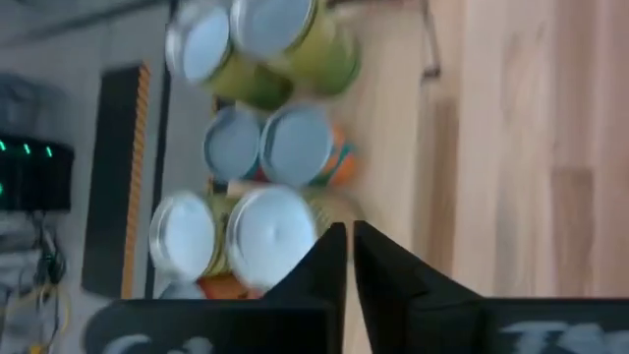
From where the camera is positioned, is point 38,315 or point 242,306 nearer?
point 242,306

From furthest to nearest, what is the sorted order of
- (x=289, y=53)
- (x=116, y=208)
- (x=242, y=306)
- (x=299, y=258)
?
(x=116, y=208)
(x=289, y=53)
(x=299, y=258)
(x=242, y=306)

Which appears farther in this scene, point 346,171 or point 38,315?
point 38,315

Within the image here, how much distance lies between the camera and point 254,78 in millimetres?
267

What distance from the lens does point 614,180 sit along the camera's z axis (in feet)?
1.043

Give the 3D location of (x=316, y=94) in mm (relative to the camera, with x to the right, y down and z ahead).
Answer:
(-1, -78, 292)

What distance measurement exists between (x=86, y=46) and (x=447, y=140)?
2.743m

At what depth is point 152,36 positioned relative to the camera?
1.939 meters

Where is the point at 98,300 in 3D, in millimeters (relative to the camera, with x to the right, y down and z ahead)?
(-1358, 744, 1952)

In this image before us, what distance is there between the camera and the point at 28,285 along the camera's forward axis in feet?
7.408

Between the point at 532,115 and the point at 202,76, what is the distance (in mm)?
346

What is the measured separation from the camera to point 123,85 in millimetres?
2020

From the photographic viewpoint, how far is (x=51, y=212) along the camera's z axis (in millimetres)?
2156

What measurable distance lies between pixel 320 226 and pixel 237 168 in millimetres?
110

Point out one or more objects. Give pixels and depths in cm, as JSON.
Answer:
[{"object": "cans", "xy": [270, 231], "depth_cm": 20.0}]

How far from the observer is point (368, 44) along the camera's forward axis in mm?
287

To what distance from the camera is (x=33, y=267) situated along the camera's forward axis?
2.250 meters

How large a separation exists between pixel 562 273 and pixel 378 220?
0.223 m
